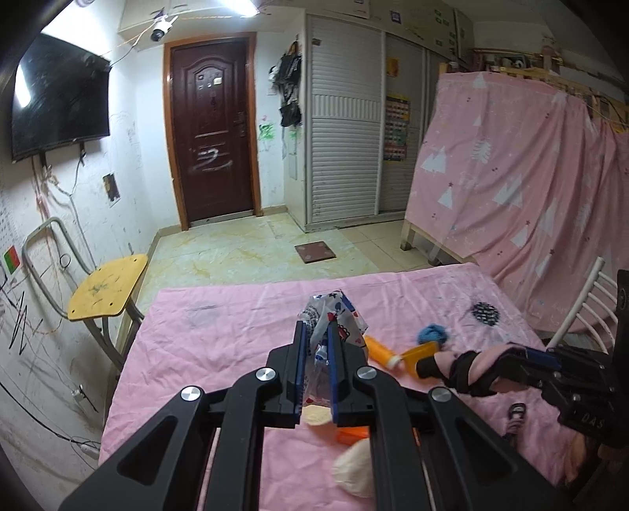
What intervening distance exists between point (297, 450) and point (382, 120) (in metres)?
2.33

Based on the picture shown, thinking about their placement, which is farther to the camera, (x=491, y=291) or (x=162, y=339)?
(x=491, y=291)

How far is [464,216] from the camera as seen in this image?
52.12 inches

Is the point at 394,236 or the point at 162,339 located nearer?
the point at 162,339

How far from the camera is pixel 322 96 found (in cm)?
156.3

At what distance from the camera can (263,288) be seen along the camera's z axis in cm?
34.8

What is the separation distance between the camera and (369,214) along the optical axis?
2.36 metres

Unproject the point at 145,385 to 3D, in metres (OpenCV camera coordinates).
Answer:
(-0.191, 0.132, 0.198)

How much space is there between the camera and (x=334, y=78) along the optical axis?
1.50 meters

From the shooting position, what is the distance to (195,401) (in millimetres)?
62

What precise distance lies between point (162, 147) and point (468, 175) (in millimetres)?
2575

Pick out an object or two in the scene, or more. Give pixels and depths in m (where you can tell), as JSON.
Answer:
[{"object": "yellow chair", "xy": [106, 287]}, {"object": "crumpled printed plastic wrapper", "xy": [334, 315], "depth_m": 0.120}, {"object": "sock", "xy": [468, 370]}, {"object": "pink-covered table", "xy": [220, 346], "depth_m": 0.256}]

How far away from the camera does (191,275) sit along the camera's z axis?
165.3 cm

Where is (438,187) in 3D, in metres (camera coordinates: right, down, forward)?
(0.854, -0.562, 1.469)

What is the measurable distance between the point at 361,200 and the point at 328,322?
2.26 metres

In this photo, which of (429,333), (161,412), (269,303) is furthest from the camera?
(269,303)

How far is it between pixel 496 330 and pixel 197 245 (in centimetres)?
223.7

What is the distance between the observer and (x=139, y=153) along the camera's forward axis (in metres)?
1.65
